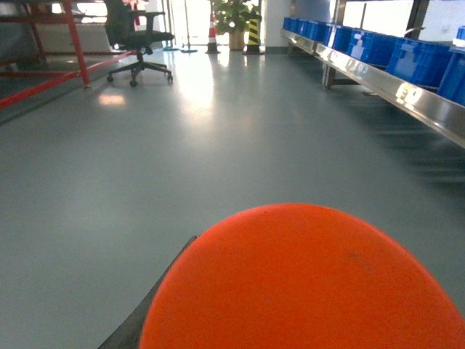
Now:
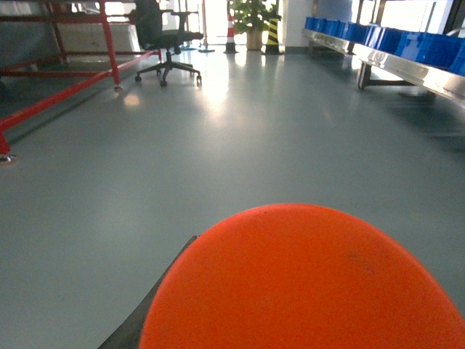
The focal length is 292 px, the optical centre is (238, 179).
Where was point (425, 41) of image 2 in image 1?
[367, 40]
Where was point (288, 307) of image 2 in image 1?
on the gripper
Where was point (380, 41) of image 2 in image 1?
[336, 41]
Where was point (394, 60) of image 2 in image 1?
[346, 60]
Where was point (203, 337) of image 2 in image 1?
on the gripper
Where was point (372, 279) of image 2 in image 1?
on the gripper
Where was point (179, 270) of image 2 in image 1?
on the gripper
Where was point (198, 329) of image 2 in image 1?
on the gripper
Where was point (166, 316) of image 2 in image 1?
on the gripper
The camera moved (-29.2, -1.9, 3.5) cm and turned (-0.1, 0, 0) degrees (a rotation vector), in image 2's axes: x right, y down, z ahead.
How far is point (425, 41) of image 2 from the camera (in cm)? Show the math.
In image 1: (367, 40)
Lens distortion: small
With the camera's turn undone = (367, 40) rotated by (0.1, 0, 0) degrees = (367, 39)
Disparity in x = 367 - 425 = -58 px
Pixels from centre = 367 - 238 = 129 px
Depth = (focal length * move right - pixels from centre * move ahead) / disparity = (292 * (-29.2) - 129 * 3.5) / (-58) = (-8526.4 - 451.5) / (-58) = -8977.9 / (-58) = 154.8 cm
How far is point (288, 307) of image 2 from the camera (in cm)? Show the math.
In image 1: it moves with the camera, so can't triangulate
Depth by eye: about 7.6 cm
